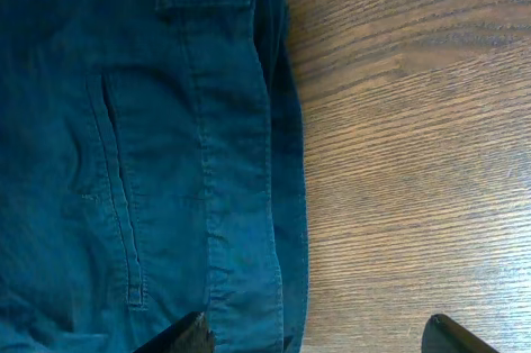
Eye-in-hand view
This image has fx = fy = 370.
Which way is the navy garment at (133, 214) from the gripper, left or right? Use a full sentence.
With the gripper as reference, the navy garment sits to the left.
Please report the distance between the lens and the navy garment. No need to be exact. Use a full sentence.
Seen from the camera, the navy garment lies at a depth of 22 centimeters.
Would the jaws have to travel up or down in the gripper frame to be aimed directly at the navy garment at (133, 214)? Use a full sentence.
In the gripper's frame, pointing straight at the navy garment at (133, 214) requires the gripper to move down.
